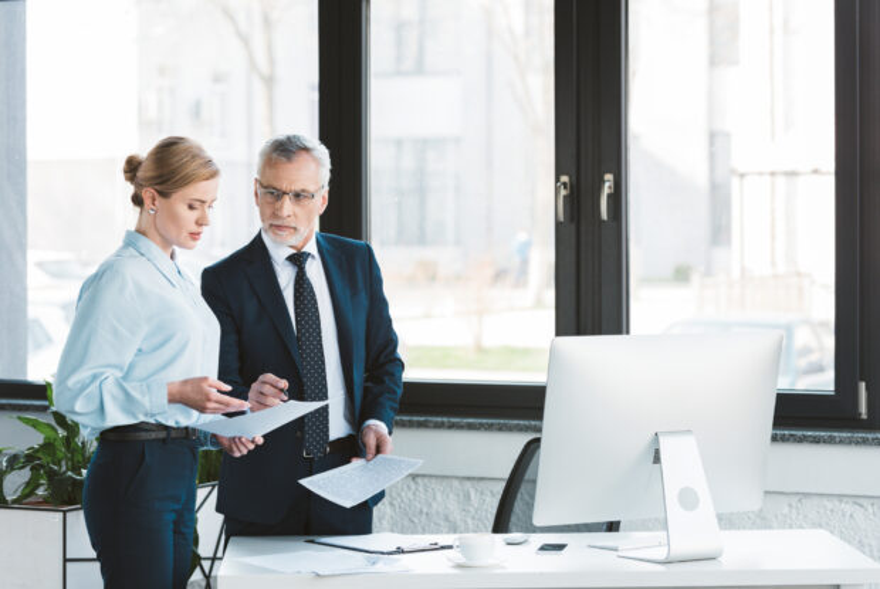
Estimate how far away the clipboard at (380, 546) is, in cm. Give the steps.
Edges: (306, 543), (454, 544)
Real size: about 29.4 cm
Apparent size = sqrt((454 - 306)^2 + (544 - 543)^2) = 148 px
Focal length: about 1930 px
Depth = focal length * real size / apparent size = 1930 * 29.4 / 148 = 383.4 cm
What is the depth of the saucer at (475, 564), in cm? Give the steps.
Edges: (447, 558), (502, 564)
Real size: about 10.1 cm
Apparent size = sqrt((502 - 447)^2 + (564 - 558)^2) = 55 px
Depth = focal length * real size / apparent size = 1930 * 10.1 / 55 = 354.4 cm
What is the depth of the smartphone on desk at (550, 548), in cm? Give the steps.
Edges: (537, 548), (566, 548)
Real size: about 5.7 cm
Apparent size = 566 - 537 = 29 px
Depth = focal length * real size / apparent size = 1930 * 5.7 / 29 = 379.3 cm
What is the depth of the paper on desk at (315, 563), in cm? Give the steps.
Edges: (240, 563), (406, 564)
Real size: about 30.4 cm
Apparent size = sqrt((406 - 240)^2 + (564 - 563)^2) = 166 px
Depth = focal length * real size / apparent size = 1930 * 30.4 / 166 = 353.4 cm
